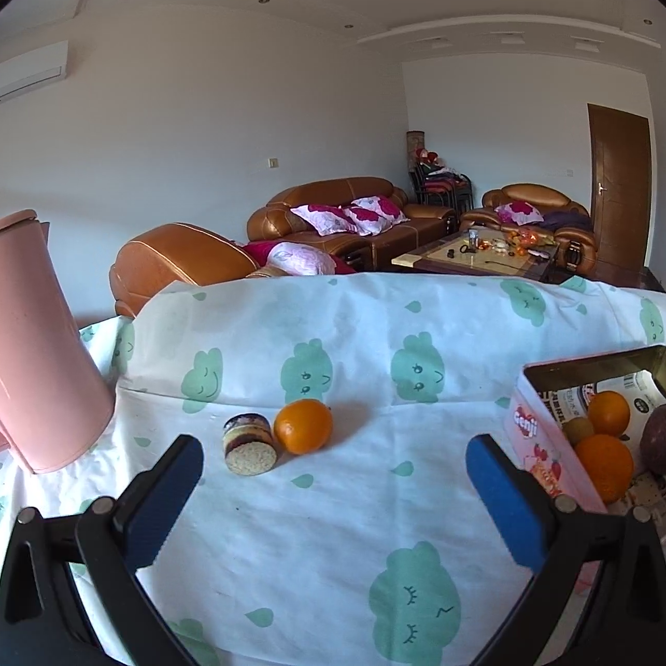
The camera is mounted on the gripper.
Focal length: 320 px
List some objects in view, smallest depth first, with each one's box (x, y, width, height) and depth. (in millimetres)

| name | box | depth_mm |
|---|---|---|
| small round jar | [223, 413, 56, 63] | 180 |
| orange fruit | [273, 399, 60, 56] | 194 |
| brown leather sofa | [109, 223, 178, 94] | 1021 |
| pink floral pillow | [267, 242, 68, 34] | 1269 |
| wooden coffee table | [392, 226, 166, 55] | 1640 |
| pink floral pillow | [291, 205, 67, 31] | 2234 |
| brown leather sofa | [247, 177, 210, 94] | 2301 |
| brown leather sofa | [461, 183, 137, 93] | 2336 |
| pink floral pillow | [344, 205, 49, 30] | 2489 |
| pink floral pillow | [494, 201, 50, 24] | 2748 |
| pink floral pillow | [351, 196, 57, 29] | 2831 |

